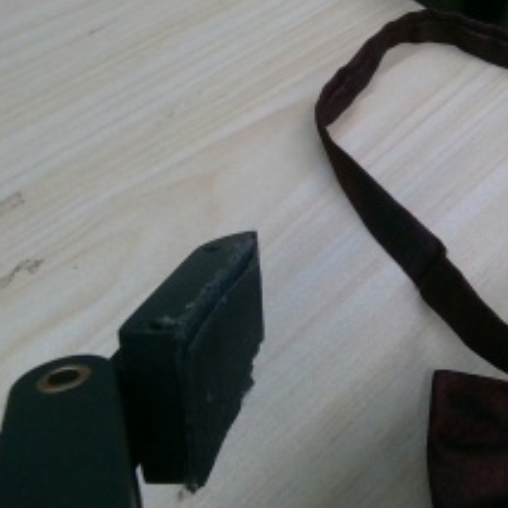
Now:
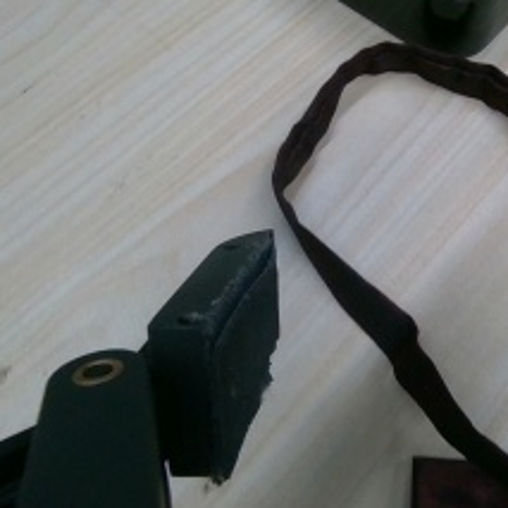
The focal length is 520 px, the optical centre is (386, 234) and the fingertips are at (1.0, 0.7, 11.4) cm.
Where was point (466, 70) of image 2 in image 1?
[503, 39]
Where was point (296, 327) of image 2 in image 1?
[325, 249]
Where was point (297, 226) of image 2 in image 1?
[337, 154]
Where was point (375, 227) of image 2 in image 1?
[410, 167]
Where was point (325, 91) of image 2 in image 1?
[370, 45]
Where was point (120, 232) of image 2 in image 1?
[164, 153]
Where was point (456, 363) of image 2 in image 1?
[482, 289]
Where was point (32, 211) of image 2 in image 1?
[84, 128]
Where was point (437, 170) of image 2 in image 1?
[471, 125]
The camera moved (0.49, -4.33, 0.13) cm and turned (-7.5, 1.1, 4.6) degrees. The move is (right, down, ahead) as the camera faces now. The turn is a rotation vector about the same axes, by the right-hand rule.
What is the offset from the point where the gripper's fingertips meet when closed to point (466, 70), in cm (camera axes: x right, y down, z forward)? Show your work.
In image 1: (503, 39)
Lens distortion: small
Without the rotation = (503, 39) rotated by (7.5, -1.1, -4.6) degrees = (480, -51)
Parallax in y = -51 - 70 = -121 px
Pixels from centre = -51 - 234 = -285 px
Depth = (focal length * move down - pixels from centre * move ahead) / parallax = (520 * (-4.33) - (-285) * 0.13) / (-121) = (-2251.6 - (-37.05)) / (-121) = -2214.55 / (-121) = 18.3 cm
Right of the camera = (x - centre x) * depth / focal length = (466 - 386) * 18.3 / 520 = 2.8 cm
Down from the camera = (y - centre y) * depth / focal length = (70 - 234) * 18.3 / 520 = -5.8 cm
From the fingertips = (right, down, depth) - fingertips = (2.8, -5.8, 18.3) - (1.0, 0.7, 11.4) = (1.8, -6.5, 6.9) cm
Between the fingers? no
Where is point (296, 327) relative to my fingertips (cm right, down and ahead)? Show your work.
In image 1: (325, 249)
Lens distortion: small
Without the rotation = (325, 249) rotated by (7.5, -1.1, -4.6) degrees = (313, 186)
Parallax in y = 186 - 327 = -141 px
Pixels from centre = 186 - 234 = -48 px
Depth = (focal length * move down - pixels from centre * move ahead) / parallax = (520 * (-4.33) - (-48) * 0.13) / (-141) = (-2251.6 - (-6.24)) / (-141) = -2245.36 / (-141) = 15.9 cm
Right of the camera = (x - centre x) * depth / focal length = (296 - 386) * 15.9 / 520 = -2.8 cm
Down from the camera = (y - centre y) * depth / focal length = (327 - 234) * 15.9 / 520 = 2.8 cm
From the fingertips = (right, down, depth) - fingertips = (-2.8, 2.8, 15.9) - (1.0, 0.7, 11.4) = (-3.8, 2.1, 4.5) cm
Between the fingers? no
